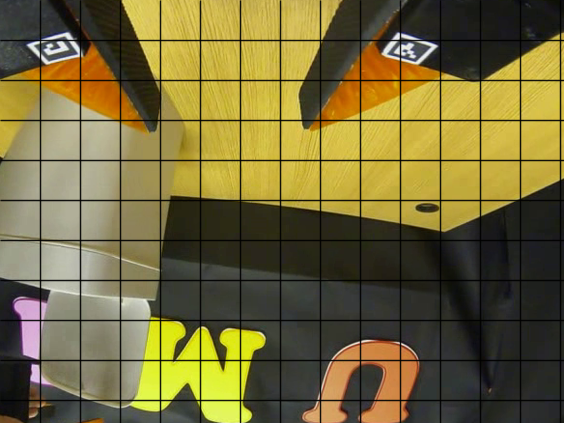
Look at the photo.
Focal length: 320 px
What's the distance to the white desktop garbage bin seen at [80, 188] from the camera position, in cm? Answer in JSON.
{"answer_cm": 21.8}
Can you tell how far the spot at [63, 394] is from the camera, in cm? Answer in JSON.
{"answer_cm": 53.1}
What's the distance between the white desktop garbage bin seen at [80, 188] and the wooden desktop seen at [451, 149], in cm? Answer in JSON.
{"answer_cm": 44.5}
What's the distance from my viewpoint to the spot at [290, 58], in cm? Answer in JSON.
{"answer_cm": 27.4}
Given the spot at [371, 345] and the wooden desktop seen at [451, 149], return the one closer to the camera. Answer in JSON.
{"answer": "wooden desktop seen at [451, 149]"}
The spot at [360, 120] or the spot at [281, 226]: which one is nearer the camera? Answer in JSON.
{"answer": "spot at [360, 120]"}
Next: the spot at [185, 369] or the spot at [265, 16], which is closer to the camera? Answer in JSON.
{"answer": "spot at [265, 16]"}
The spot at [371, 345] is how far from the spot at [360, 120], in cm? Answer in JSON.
{"answer_cm": 58.3}
